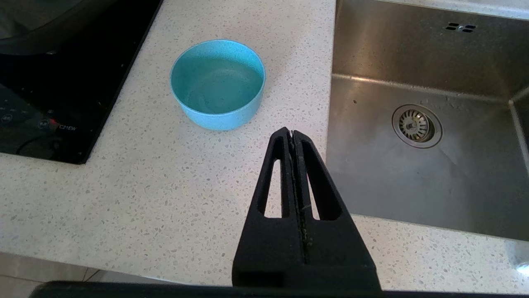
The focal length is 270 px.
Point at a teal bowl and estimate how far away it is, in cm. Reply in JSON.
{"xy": [217, 79], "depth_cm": 38.3}
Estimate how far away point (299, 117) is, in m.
0.375
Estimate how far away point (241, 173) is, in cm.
33.9
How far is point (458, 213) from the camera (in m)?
0.450
